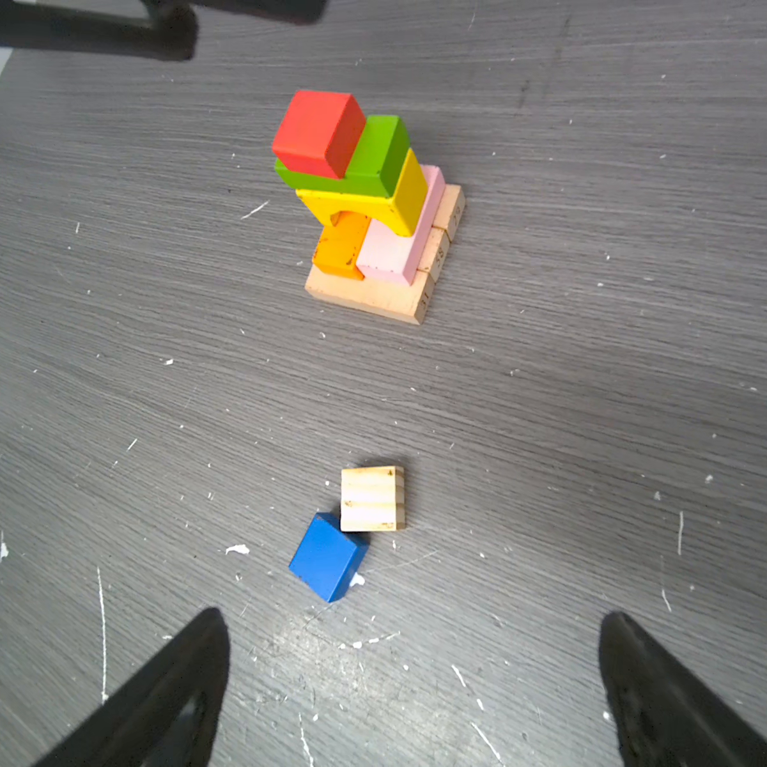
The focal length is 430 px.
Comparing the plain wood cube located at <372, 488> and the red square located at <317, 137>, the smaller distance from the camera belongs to the red square.
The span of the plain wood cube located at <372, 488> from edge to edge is 32 mm.
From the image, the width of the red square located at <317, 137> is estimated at 33 mm.
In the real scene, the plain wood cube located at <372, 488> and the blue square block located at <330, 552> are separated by 36 mm, point to point.
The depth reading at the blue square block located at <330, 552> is 214 mm.
